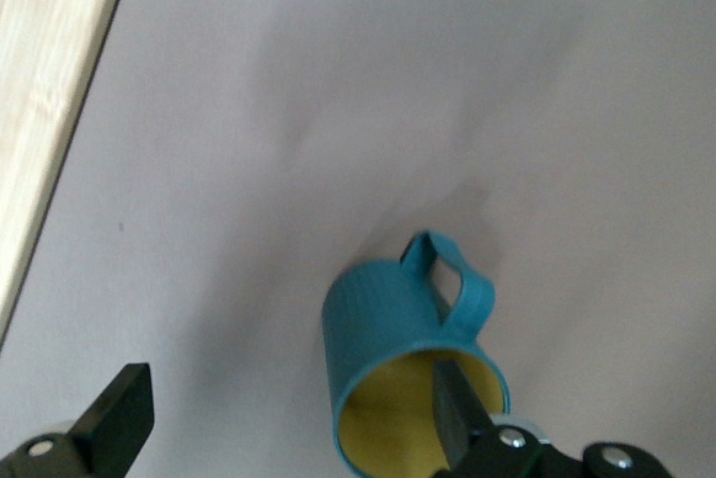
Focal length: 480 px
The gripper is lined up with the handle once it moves 7.7 centimetres right and 0.5 centimetres up.
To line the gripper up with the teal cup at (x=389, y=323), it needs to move 4.2 centimetres right.
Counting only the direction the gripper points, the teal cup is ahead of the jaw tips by 6.0 centimetres.
